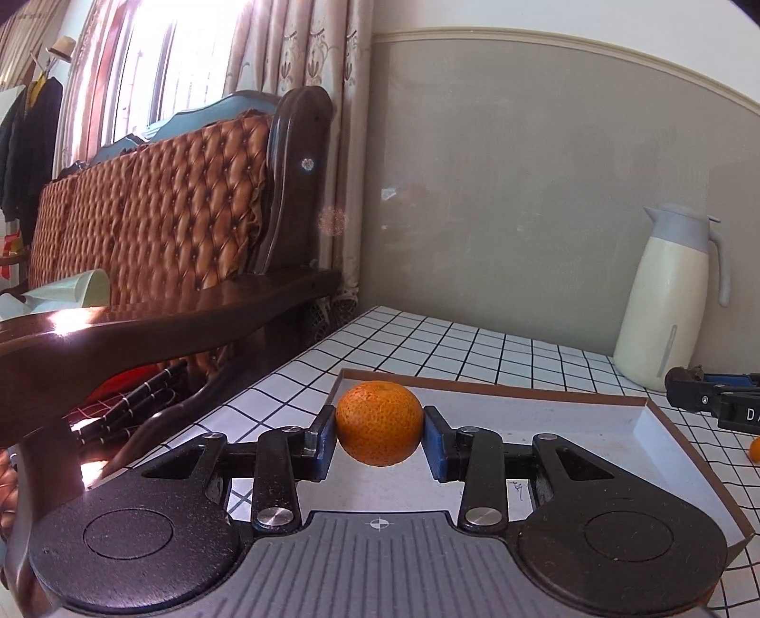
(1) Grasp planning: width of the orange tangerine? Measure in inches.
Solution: 1.3
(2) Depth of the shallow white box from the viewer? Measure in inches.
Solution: 12.3
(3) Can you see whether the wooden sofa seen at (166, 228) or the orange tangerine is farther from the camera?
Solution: wooden sofa
